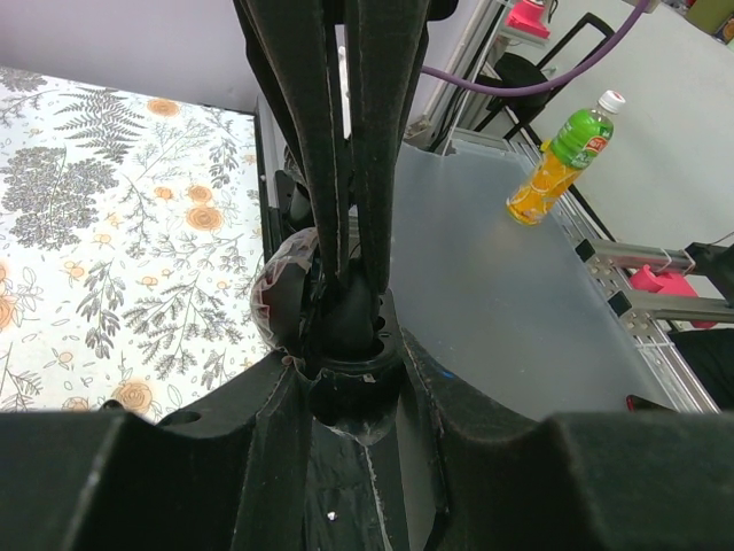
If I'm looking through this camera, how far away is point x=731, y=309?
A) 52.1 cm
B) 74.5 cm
B
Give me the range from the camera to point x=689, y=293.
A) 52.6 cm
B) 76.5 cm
B
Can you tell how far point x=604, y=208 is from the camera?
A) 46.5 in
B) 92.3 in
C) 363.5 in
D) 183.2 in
B
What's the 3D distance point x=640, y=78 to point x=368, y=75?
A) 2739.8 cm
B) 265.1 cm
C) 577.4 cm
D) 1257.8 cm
B
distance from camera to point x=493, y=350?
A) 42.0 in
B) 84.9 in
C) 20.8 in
C
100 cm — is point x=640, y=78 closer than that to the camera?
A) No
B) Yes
A
